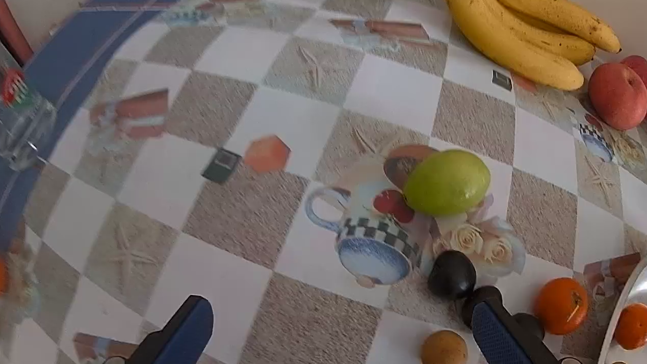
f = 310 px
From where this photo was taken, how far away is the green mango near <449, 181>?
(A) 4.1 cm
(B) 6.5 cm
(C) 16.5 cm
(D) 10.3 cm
C
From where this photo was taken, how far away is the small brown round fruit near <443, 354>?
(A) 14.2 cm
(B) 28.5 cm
A
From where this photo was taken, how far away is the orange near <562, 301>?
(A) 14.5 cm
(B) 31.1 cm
A
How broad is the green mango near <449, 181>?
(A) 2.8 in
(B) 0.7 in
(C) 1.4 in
C
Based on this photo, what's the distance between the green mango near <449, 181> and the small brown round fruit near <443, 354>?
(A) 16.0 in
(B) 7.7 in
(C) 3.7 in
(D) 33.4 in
C
